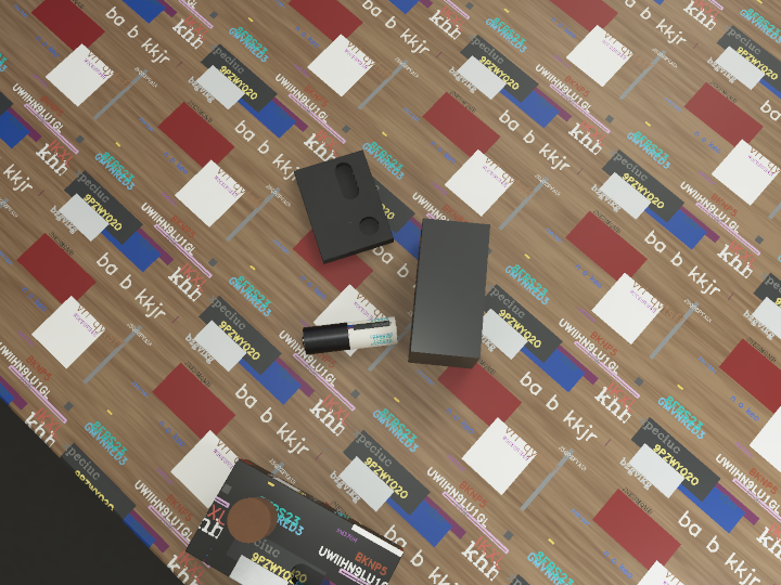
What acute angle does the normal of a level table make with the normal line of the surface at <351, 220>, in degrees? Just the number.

0

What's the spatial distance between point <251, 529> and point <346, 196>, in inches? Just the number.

11

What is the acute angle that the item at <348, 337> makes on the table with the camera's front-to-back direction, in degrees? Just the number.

81

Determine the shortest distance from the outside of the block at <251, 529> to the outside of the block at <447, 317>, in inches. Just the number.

5

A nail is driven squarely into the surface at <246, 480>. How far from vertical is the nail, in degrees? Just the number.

0

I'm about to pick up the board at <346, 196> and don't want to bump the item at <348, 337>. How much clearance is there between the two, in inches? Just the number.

2

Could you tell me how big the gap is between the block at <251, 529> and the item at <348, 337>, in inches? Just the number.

3

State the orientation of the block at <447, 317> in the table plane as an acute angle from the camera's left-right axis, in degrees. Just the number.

84

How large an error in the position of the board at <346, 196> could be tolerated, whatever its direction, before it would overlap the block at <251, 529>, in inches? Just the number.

6

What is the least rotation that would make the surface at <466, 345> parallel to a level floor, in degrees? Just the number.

0

